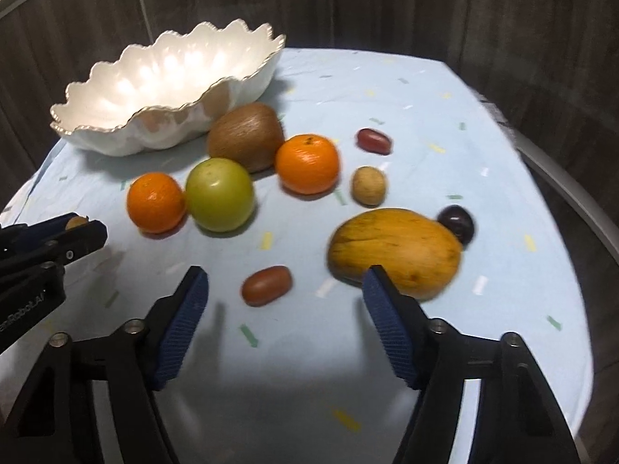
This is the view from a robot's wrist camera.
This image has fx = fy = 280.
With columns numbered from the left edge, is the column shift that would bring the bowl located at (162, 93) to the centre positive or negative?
Positive
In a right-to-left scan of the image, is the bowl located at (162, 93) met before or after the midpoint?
After
